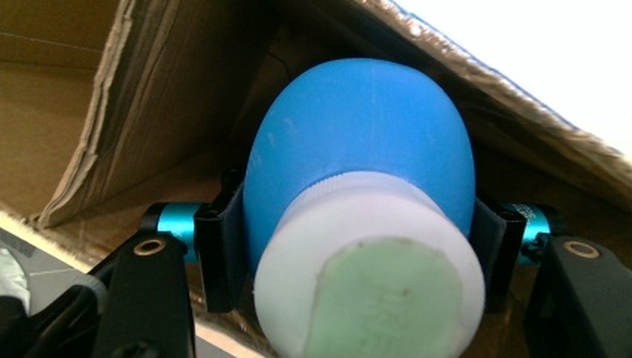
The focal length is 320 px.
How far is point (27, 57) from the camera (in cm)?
17.0
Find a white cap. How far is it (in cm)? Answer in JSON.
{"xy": [354, 224], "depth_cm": 5.5}
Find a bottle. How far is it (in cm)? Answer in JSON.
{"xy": [394, 134], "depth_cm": 7.4}
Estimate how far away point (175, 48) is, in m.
0.107
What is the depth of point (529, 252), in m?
0.080
